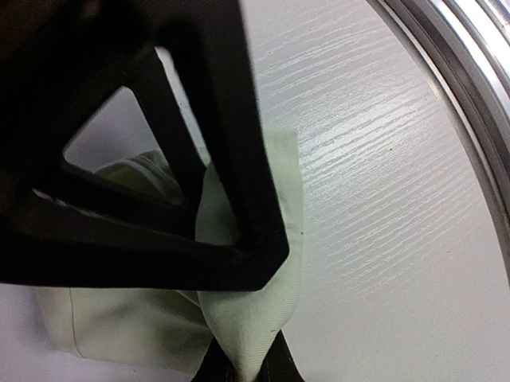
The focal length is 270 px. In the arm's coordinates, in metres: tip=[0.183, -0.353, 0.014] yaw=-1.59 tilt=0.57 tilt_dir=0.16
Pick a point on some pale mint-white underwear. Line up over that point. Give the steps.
Pale mint-white underwear: at (256, 315)
Spot straight below the gripper: (249, 316)
Gap right in the picture ≈ 0.006 m
Gap up in the picture ≈ 0.013 m
Picture right, in the arm's axes = (cos(yaw), sin(yaw)) = (cos(-1.59), sin(-1.59)) = (-0.019, -1.000)
Picture up, in the arm's axes = (-sin(yaw), cos(yaw)) = (1.000, -0.019)
Move = gap right · picture right + gap up · picture up = 0.006 · (-0.019, -1.000) + 0.013 · (1.000, -0.019) = (0.013, -0.006) m
New position = tip + move = (0.183, -0.353) + (0.013, -0.006) = (0.196, -0.359) m
Length of the move = √(0.013² + (-0.006)²) = 0.014 m
Lined up already (within 0.02 m)? 0.014 < 0.02, so yes
